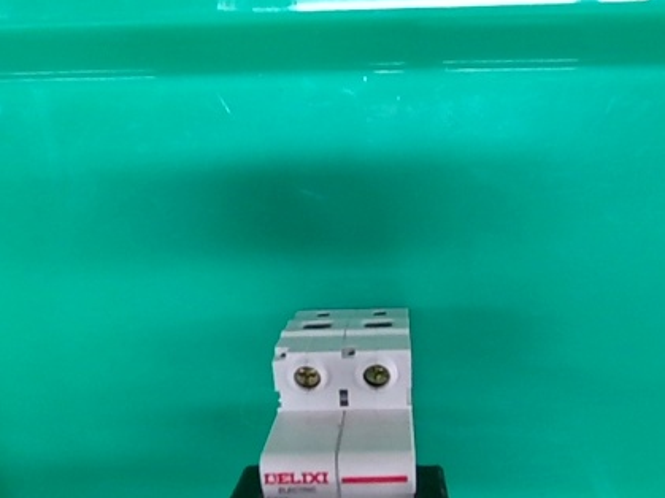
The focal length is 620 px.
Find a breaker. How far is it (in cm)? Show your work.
Pixel: (338, 454)
Endpoints: (261, 474), (414, 472)
Size in the image = √((414 - 261)² + (474 - 472)²) = 153 px
Physical size ≈ 3.5 cm
Depth = focal length · physical size / size in the image = 620 · 3.5 / 153 = 14.2 cm
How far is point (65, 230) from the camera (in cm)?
19.4
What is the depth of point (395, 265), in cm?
19.4
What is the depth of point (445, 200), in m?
0.19
